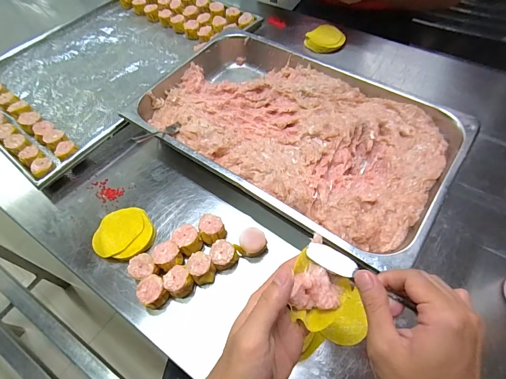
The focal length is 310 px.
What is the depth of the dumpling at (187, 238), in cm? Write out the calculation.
Opposite edges: (180, 225), (199, 251)
Physical span ≈ 4.7 cm
Span in the image = sqrt((199 - 180)^2 + (251 - 225)^2) = 32 px
Depth = focal length * physical span / span in the image = 310 * 4.7 / 32 = 45.5 cm
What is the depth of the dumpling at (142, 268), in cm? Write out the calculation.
Opposite edges: (128, 273), (153, 260)
Physical span ≈ 4.0 cm
Span in the image = sqrt((153 - 128)^2 + (273 - 260)^2) = 28 px
Depth = focal length * physical span / span in the image = 310 * 4.0 / 28 = 44.3 cm
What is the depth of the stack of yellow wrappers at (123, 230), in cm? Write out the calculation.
Opposite edges: (93, 235), (155, 235)
Physical span ≈ 9.7 cm
Span in the image = 155 - 93 = 62 px
Depth = focal length * physical span / span in the image = 310 * 9.7 / 62 = 48.5 cm
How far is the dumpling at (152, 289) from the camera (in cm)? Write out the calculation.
Opposite edges: (144, 277), (160, 308)
Physical span ≈ 4.6 cm
Span in the image = sqrt((160 - 144)^2 + (308 - 277)^2) = 35 px
Depth = focal length * physical span / span in the image = 310 * 4.6 / 35 = 40.7 cm
